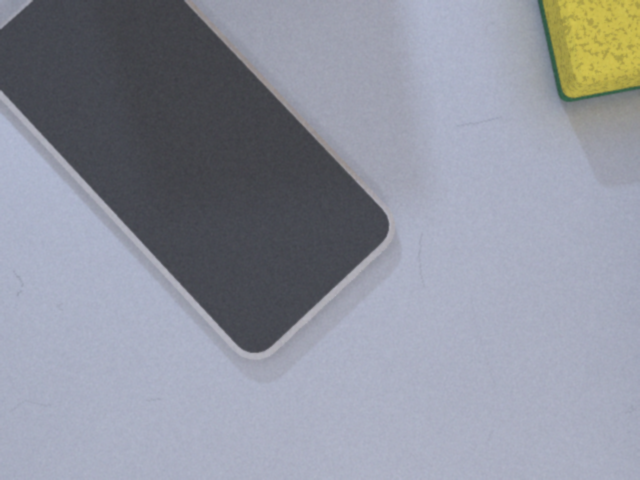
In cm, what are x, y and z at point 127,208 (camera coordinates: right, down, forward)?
(-6.4, -1.0, 39.1)

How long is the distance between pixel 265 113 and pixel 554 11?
10.1cm

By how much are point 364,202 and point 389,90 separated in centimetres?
4.2

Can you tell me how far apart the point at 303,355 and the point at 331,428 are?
0.03m

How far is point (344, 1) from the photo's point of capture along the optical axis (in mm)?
407

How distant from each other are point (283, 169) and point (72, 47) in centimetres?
8.2

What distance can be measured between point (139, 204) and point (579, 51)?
0.15 metres

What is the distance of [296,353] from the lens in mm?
394

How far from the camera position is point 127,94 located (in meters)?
0.40

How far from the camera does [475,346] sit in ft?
1.29

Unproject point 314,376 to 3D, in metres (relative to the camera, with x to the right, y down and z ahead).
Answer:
(-0.002, 0.045, 0.393)

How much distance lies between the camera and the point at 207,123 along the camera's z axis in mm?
394

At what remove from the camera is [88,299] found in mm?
396

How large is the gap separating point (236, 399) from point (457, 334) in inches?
3.03

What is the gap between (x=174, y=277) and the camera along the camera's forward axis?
388mm

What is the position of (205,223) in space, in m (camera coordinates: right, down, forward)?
(-0.038, -0.005, 0.390)

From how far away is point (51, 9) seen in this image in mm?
398

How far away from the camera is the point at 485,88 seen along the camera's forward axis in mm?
404
